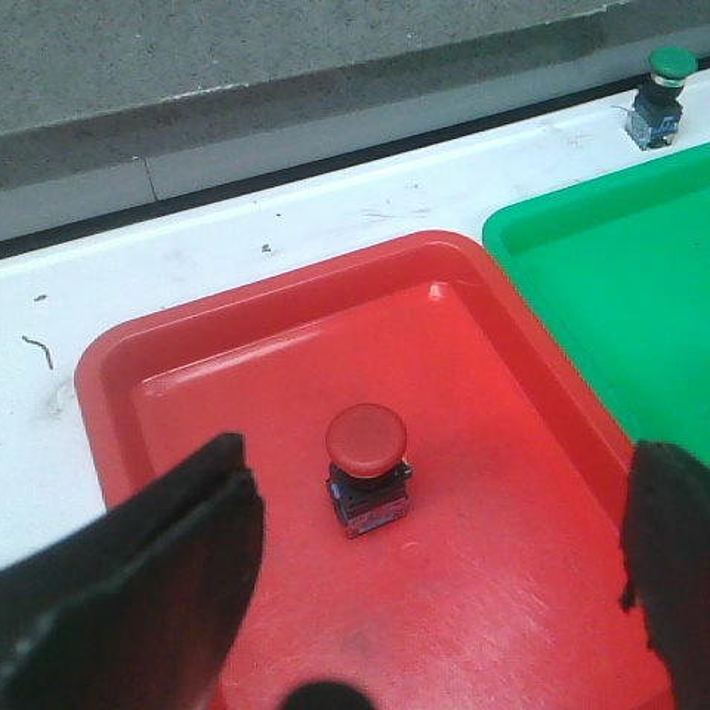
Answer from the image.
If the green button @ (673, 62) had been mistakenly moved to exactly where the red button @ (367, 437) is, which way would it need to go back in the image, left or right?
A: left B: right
B
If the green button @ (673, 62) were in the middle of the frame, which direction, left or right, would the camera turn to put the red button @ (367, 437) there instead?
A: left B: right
A
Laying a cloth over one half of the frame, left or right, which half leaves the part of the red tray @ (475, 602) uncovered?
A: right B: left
B
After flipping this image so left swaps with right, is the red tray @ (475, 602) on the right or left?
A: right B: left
B
